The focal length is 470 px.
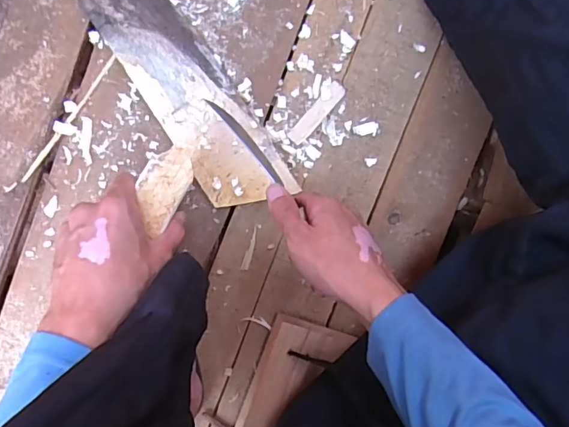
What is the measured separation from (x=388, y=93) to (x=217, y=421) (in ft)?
1.40

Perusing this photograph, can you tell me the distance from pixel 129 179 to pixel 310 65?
238 millimetres

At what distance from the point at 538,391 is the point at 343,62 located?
36.7 cm

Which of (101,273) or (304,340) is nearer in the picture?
(101,273)

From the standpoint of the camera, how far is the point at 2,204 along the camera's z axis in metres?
0.50

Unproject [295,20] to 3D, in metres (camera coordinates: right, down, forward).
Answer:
(0.011, -0.207, 0.503)

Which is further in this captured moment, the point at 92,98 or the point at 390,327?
the point at 92,98

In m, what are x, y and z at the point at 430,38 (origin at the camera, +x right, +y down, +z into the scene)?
(0.162, -0.194, 0.516)

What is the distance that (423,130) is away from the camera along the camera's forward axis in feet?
1.75

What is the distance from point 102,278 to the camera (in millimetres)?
346

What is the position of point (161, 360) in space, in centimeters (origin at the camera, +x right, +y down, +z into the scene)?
(-7.4, 8.8, 28.3)

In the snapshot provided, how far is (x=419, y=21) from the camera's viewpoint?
20.25 inches

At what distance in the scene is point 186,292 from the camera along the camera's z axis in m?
0.34

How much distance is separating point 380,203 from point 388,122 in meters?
0.09

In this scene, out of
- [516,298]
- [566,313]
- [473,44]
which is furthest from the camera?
[473,44]

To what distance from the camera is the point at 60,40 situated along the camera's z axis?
1.576 feet

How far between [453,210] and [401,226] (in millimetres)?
66

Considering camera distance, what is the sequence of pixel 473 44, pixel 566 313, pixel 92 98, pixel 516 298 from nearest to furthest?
pixel 566 313 < pixel 516 298 < pixel 473 44 < pixel 92 98

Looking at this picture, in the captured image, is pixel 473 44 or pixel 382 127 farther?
pixel 382 127

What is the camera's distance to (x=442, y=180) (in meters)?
0.54

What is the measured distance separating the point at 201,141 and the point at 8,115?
200mm

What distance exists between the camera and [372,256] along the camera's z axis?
0.37 meters

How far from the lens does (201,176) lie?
49.2 centimetres
